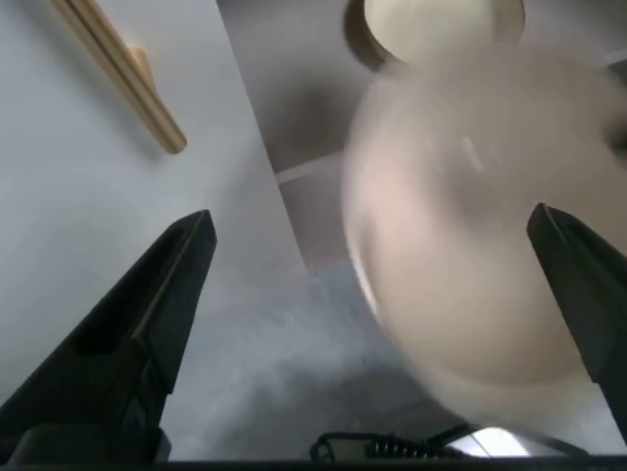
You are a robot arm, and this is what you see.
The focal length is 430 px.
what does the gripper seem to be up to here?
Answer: it looks like it's moving or handling a big cream bowl-like object, though the blur makes it hard to be sure.
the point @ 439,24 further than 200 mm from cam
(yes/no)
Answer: yes
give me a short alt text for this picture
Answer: a blurry view from above between two black gripper fingers, with a pale surface and household items below.
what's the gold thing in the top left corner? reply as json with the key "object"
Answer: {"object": "bar handle"}
